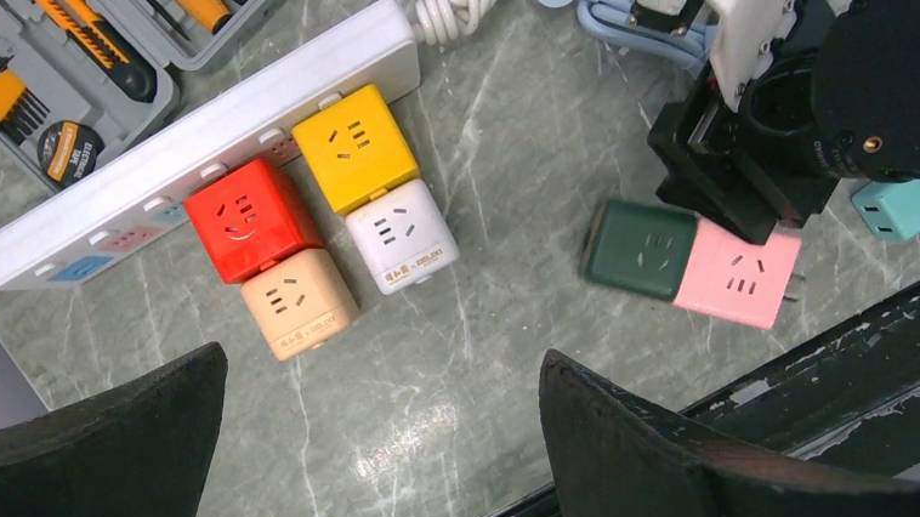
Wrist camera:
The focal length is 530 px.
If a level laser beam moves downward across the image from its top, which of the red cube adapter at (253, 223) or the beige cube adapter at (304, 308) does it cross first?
the red cube adapter
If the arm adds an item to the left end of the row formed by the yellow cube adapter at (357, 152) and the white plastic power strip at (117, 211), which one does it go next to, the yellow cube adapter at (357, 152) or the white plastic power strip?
the white plastic power strip
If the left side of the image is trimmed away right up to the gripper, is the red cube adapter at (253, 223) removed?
yes
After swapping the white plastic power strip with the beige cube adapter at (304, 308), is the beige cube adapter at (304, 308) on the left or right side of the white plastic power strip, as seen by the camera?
left
